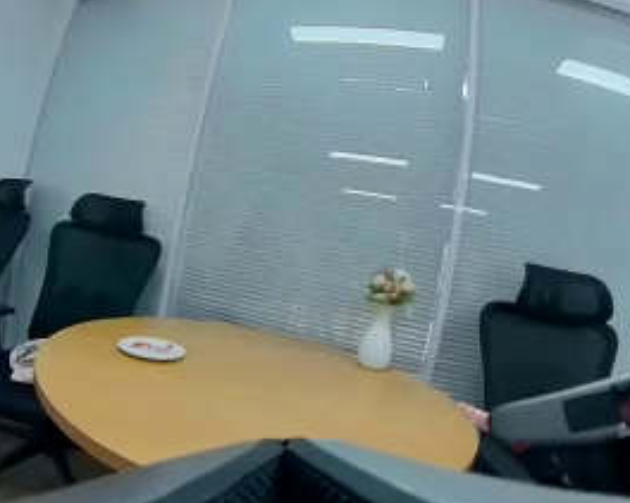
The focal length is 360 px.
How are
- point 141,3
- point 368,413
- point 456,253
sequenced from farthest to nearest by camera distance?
point 141,3, point 456,253, point 368,413

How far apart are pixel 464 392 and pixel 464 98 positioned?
43.10 inches

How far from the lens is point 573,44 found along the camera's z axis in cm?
123.2

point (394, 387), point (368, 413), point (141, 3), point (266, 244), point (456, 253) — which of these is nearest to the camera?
point (368, 413)

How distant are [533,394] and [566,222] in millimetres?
639

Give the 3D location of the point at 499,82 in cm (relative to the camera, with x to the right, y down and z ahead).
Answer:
(73.3, -65.5, 127.6)

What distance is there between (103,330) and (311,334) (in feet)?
2.48

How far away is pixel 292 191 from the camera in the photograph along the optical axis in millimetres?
1385

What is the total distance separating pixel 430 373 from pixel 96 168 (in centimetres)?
173.5

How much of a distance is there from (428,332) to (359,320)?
0.837 ft

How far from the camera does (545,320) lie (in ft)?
3.48

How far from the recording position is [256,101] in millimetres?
1424

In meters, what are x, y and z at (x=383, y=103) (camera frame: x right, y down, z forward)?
(0.271, -0.573, 1.342)

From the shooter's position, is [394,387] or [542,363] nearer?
[394,387]

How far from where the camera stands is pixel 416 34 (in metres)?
1.33

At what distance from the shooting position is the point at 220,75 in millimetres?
1458

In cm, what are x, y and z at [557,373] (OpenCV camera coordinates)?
(76.9, 37.8, 101.4)

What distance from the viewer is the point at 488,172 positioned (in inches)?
50.05

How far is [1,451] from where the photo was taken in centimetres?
102.2

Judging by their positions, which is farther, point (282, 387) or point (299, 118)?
point (299, 118)

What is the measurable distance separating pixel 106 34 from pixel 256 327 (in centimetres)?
175.4

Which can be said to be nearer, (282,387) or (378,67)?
(282,387)

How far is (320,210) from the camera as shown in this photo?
1.36m
